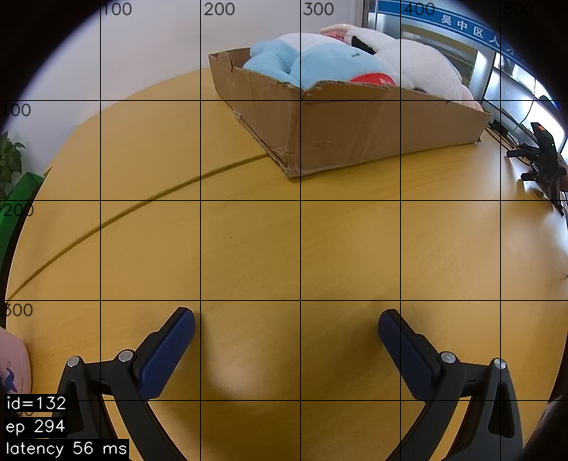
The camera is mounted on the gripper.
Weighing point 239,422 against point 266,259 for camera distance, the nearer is point 239,422.
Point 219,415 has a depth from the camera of 87 mm.
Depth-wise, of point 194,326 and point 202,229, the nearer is point 194,326.
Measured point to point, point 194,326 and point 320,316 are 74 mm apart.
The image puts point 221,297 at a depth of 125 mm.
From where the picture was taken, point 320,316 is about 121 mm away.
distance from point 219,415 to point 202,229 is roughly 124 mm
